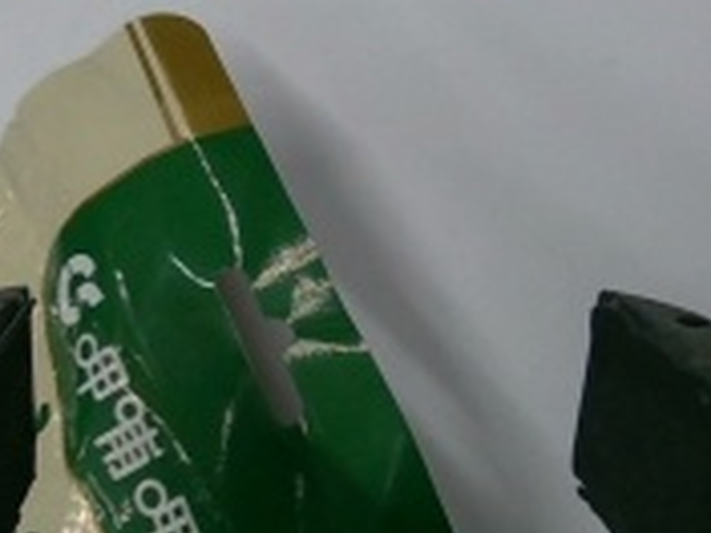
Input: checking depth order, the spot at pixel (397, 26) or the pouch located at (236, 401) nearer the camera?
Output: the pouch located at (236, 401)
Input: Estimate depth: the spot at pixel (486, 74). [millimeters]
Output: 179 millimeters
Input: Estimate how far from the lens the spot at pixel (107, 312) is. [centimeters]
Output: 13.5 centimeters
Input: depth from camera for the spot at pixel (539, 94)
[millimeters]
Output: 175 millimeters
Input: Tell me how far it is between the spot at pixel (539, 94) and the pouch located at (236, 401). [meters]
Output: 0.087 meters
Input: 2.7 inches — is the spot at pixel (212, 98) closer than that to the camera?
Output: no
